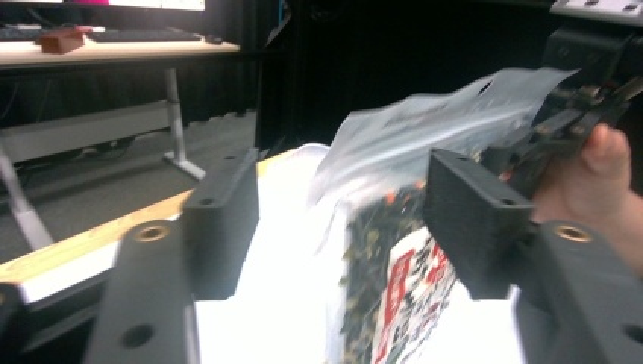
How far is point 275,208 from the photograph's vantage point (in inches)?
19.54

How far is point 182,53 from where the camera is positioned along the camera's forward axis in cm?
115.4

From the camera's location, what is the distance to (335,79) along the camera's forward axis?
52.74 inches

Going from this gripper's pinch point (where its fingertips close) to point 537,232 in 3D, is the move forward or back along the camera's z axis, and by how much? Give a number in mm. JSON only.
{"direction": "back", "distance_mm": 33}

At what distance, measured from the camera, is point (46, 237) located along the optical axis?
1.260m

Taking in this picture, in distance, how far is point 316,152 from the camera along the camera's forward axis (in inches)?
21.94

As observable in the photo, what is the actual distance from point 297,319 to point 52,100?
190.9 cm

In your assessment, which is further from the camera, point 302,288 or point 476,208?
point 302,288

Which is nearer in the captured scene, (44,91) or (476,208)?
(476,208)

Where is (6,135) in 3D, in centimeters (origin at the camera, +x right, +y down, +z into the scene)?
(-123.8, -18.4, 128.7)

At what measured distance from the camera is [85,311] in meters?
0.065

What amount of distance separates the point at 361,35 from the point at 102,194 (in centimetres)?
140.3

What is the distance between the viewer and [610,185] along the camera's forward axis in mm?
214

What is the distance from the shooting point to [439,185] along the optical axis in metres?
0.101

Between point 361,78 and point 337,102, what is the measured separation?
157 millimetres

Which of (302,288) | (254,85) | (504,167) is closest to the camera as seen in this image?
(504,167)

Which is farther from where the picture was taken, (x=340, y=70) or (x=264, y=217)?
(x=340, y=70)

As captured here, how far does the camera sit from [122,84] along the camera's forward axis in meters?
1.874

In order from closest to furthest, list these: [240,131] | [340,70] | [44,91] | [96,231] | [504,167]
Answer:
[504,167]
[96,231]
[340,70]
[44,91]
[240,131]

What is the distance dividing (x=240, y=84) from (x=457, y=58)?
190.3 cm

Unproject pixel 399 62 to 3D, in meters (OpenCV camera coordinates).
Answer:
(0.271, -0.416, 1.145)

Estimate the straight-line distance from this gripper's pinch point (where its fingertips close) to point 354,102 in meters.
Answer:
1.259

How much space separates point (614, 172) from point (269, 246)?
0.385 metres

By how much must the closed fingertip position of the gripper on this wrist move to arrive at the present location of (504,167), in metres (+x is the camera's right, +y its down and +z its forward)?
(0.100, -0.004, 0.081)

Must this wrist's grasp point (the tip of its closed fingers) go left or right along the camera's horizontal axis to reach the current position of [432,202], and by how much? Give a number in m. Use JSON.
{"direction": "right", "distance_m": 0.031}

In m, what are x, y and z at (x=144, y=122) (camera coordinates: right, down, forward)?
(-0.906, -0.309, 1.679)

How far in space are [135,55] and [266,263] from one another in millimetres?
954
